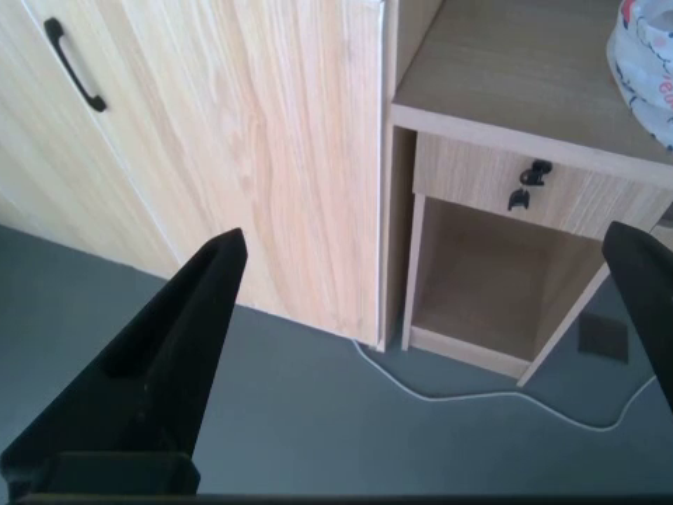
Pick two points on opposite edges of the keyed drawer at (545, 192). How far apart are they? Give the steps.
Real size: about 29.2 cm
Edge pixels: (415, 159), (657, 221)
Size in pixels = sqrt((657 - 415)^2 + (221 - 159)^2) = 250 px
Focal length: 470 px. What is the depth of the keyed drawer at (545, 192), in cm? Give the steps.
Distance from the camera = focal length * real size / size in pixels = 470 * 29.2 / 250 = 54.9 cm
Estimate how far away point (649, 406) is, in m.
1.064
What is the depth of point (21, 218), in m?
1.070
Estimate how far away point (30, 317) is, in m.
1.091
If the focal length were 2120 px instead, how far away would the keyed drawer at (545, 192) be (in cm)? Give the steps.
Distance from the camera = focal length * real size / size in pixels = 2120 * 29.2 / 250 = 247.6 cm
